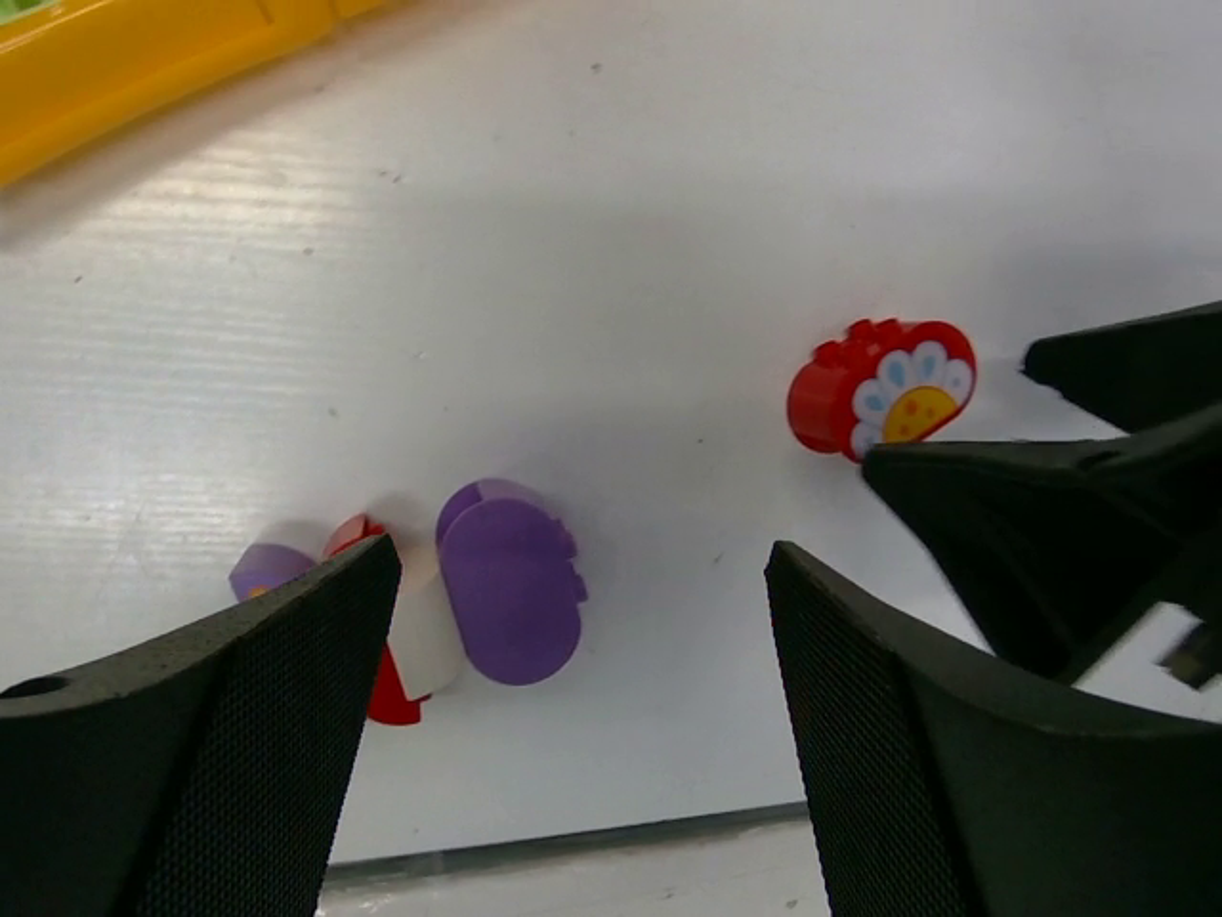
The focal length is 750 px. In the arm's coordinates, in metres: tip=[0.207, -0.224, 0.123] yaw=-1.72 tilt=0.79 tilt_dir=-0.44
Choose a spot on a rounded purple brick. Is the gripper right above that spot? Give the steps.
Rounded purple brick: pixel (510, 604)
Going straight down, the gripper lands at: (503, 476)
Offset right in the picture ≈ -0.001 m
Offset up in the picture ≈ -0.039 m
Picture right, in the arm's axes = (cos(yaw), sin(yaw)) = (cos(-1.72), sin(-1.72)) = (-0.149, -0.989)
Picture up, in the arm's axes = (-sin(yaw), cos(yaw)) = (0.989, -0.149)
Move = offset right × picture right + offset up × picture up = -0.001 × (-0.149, -0.989) + (-0.039) × (0.989, -0.149) = (-0.038, 0.007) m
Goal = tip + move = (0.207, -0.224) + (-0.038, 0.007) = (0.169, -0.217) m
Distance to move = √((-0.038)² + 0.007²) = 0.039 m
Lined up (within 0.02 m)? 0.039 ≥ 0.02, so no
